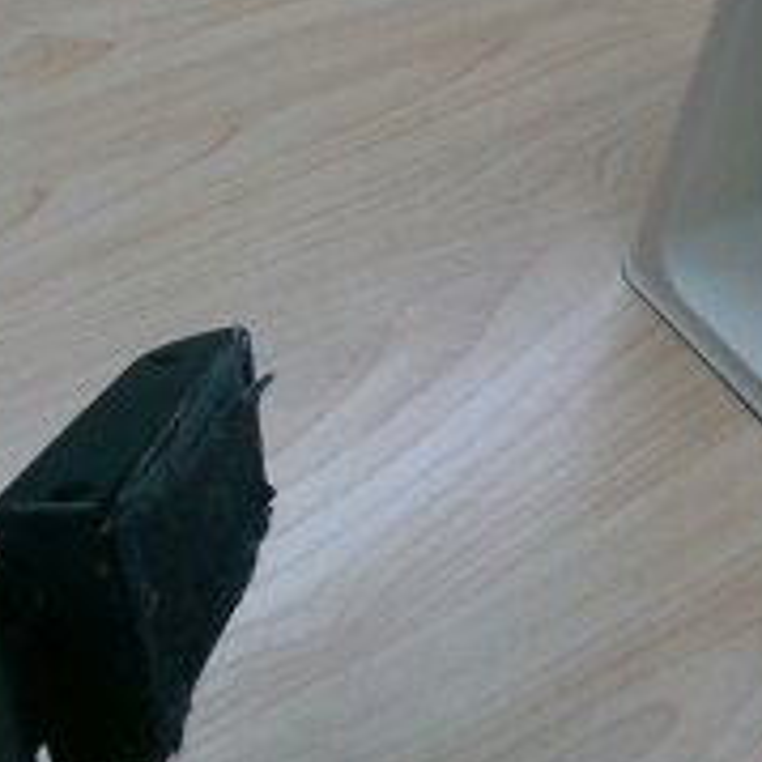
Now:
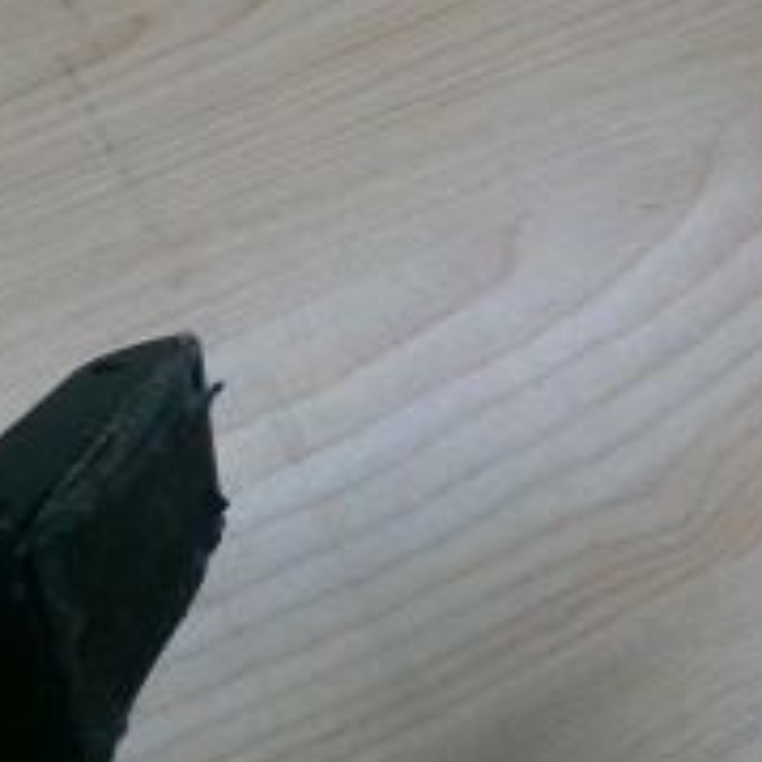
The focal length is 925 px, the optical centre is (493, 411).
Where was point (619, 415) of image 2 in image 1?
[287, 545]
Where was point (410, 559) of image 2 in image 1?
hidden
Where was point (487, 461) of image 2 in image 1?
hidden
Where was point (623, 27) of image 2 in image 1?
[332, 229]
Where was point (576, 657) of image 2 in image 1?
[228, 742]
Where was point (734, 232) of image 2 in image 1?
[400, 394]
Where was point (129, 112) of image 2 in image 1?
out of view
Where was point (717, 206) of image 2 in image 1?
[388, 374]
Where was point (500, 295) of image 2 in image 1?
hidden
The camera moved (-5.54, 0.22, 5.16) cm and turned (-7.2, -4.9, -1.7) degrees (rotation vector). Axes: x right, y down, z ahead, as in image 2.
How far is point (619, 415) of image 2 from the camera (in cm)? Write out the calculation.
Match in image 1: (287, 545)
Lens distortion: small
Corrected for the turn = (287, 545) rotated by (7.2, 4.9, 1.7) degrees = (368, 422)
Parallax in x = 368 - 619 = -251 px
Pixels from centre = 368 - 493 = -125 px
Depth = (focal length * move right - pixels from centre * move ahead) / parallax = (925 * (-5.54) - (-125) * 5.16) / (-251) = (-5124.5 - (-645)) / (-251) = -4479.5 / (-251) = 17.8 cm
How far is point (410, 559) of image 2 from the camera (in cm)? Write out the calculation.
Match in image 1: hidden, so can't triangulate
Depth by eye ≈ 16.3 cm
